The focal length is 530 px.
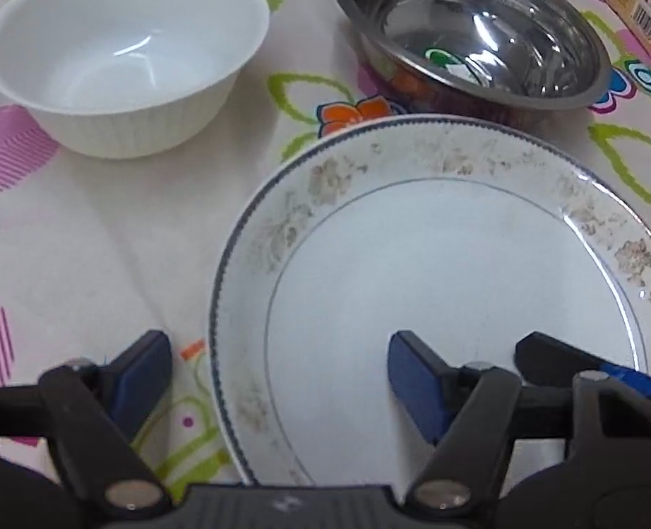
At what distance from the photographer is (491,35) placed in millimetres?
253

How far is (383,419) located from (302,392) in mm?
27

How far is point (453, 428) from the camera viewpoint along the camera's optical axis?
8.2cm

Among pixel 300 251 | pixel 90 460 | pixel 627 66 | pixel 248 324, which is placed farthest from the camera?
pixel 627 66

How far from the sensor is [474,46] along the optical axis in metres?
0.25

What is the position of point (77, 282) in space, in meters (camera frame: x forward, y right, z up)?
(0.168, -0.086, -0.008)

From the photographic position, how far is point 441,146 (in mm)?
197

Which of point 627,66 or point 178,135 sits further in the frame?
point 627,66

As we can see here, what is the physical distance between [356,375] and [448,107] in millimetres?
117

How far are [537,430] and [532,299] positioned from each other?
108mm

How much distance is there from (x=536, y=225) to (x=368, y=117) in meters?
0.09

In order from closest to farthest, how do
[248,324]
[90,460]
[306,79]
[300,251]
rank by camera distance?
[90,460]
[248,324]
[300,251]
[306,79]

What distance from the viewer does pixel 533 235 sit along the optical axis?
0.658 ft

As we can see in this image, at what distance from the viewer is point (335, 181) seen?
18.3 cm

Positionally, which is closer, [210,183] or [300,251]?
[300,251]

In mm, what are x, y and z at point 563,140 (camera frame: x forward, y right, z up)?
(249, 125, 61)

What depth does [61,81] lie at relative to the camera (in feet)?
0.67

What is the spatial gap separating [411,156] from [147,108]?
0.10m

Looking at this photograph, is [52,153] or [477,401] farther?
[52,153]

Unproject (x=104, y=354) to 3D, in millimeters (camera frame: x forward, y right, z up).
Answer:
(158, -70, -30)

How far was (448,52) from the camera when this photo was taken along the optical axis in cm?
25.3

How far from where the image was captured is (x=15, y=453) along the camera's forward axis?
132mm

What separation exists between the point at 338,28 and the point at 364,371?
189 mm
